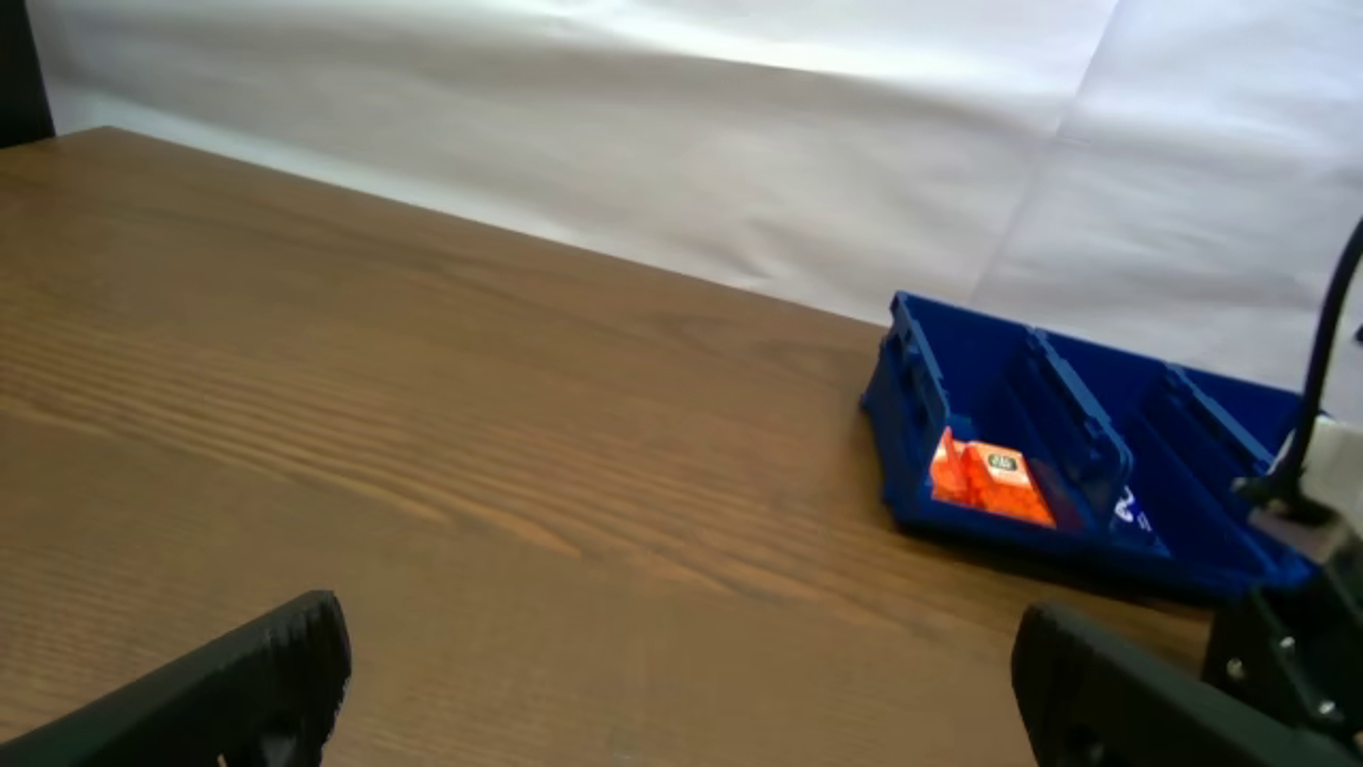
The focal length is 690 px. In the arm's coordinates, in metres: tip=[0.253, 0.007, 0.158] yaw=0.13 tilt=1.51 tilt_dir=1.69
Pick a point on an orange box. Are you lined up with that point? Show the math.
Orange box: at (1002, 482)
Going straight down, the gripper lands: below the picture
Gap right in the picture ≈ 0.205 m
Gap up in the picture ≈ 0.251 m
Picture right, in the arm's axes = (cos(yaw), sin(yaw)) = (cos(0.13), sin(0.13)) = (0.992, 0.130)
Picture up, in the arm's axes = (-sin(yaw), cos(yaw)) = (-0.130, 0.992)
Move = gap right × picture right + gap up × picture up = 0.205 × (0.992, 0.130) + 0.251 × (-0.130, 0.992) = (0.171, 0.276) m
Target = tip + move = (0.253, 0.007) + (0.171, 0.276) = (0.424, 0.283) m
Length of the move = √(0.171² + 0.276²) = 0.325 m
Lined up (within 0.02 m)? 0.325 ≥ 0.02, so no
